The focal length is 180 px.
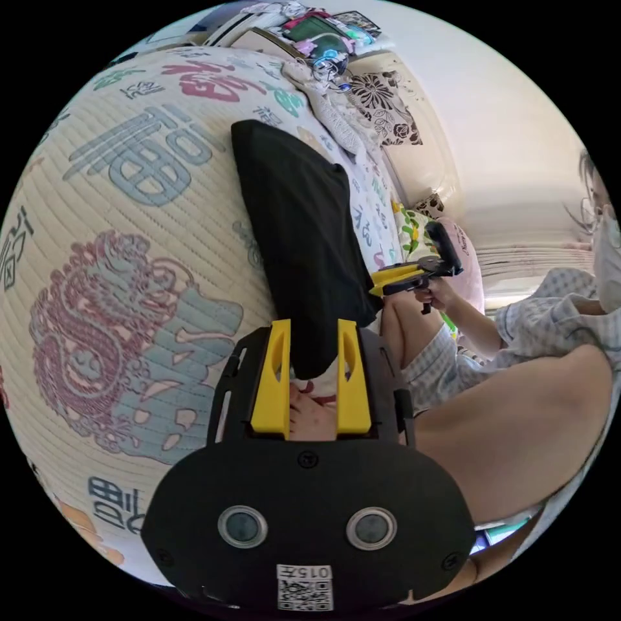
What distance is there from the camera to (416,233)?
0.87 metres

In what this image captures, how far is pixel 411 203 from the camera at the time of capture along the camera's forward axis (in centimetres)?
126.4

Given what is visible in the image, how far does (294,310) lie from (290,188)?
0.13 m

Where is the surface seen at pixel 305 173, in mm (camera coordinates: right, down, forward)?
(-10, -172, 179)

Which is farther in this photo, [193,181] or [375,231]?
[375,231]

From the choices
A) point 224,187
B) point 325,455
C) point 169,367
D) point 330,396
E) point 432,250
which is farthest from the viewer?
point 432,250

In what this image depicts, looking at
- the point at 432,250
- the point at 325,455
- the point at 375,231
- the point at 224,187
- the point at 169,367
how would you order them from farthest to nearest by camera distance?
the point at 432,250
the point at 375,231
the point at 224,187
the point at 169,367
the point at 325,455

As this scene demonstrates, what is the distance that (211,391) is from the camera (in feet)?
0.41

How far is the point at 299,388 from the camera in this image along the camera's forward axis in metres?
0.23

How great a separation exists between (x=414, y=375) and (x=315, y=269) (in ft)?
1.22

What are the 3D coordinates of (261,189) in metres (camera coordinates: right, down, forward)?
(-0.053, -0.129, 0.153)

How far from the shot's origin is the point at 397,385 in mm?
76

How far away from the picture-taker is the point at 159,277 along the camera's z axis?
0.332 feet

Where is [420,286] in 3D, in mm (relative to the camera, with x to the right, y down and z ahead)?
(193, -54, 291)

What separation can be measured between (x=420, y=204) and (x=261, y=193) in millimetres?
1619

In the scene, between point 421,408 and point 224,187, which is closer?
point 224,187

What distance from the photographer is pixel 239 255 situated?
0.16 meters

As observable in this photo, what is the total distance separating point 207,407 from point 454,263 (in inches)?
16.91

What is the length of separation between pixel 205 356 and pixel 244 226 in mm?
129

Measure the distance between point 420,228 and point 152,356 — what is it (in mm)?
1231

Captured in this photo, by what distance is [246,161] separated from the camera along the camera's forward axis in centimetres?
14.6

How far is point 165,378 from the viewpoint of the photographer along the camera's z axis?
0.10 m

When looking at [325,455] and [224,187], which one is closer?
[325,455]
